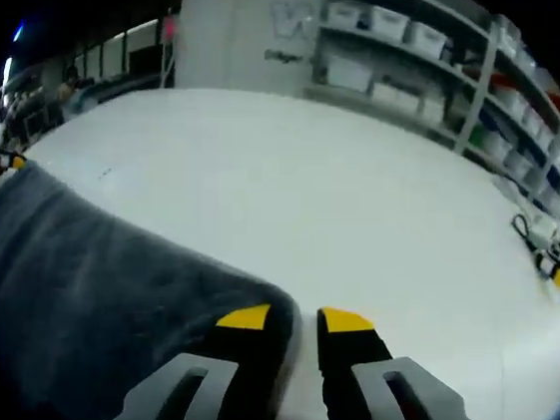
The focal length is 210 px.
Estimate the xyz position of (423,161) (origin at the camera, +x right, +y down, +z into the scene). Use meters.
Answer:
(0.318, -0.111, 0.384)

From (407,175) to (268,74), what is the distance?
226.3 centimetres

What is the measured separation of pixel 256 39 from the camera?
1.747 metres

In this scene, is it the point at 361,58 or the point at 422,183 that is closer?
the point at 422,183

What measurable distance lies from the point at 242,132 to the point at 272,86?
2148 mm

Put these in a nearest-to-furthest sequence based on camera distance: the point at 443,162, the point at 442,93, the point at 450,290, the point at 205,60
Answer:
the point at 450,290 < the point at 443,162 < the point at 442,93 < the point at 205,60

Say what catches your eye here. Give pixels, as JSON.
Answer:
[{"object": "towel", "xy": [88, 293]}]

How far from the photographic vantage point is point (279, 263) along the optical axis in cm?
15.4

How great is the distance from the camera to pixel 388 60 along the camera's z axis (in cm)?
155.6

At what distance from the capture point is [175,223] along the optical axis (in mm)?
169

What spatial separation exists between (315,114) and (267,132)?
0.213 metres

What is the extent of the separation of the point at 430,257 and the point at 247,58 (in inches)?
99.16

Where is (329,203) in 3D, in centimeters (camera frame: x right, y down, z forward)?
(5.2, -0.7, 21.7)

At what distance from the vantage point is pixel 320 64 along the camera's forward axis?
163.8 cm

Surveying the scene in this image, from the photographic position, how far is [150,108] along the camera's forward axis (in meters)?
0.458

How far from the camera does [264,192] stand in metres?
0.218

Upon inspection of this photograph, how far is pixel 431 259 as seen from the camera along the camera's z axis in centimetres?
16.9

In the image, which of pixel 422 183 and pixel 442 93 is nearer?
pixel 422 183
